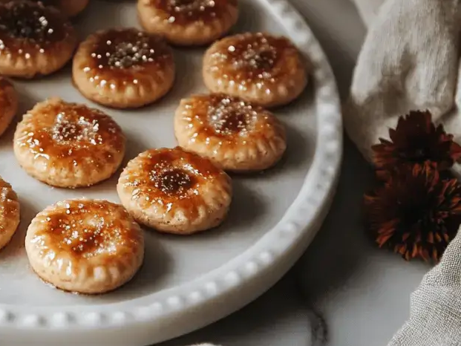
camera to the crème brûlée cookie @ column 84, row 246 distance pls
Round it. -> Approx. 66 centimetres
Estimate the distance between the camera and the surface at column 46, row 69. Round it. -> Approx. 76 centimetres
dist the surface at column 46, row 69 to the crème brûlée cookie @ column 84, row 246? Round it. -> Approx. 12 centimetres
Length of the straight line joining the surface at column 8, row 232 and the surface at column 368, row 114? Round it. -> Approx. 19 centimetres
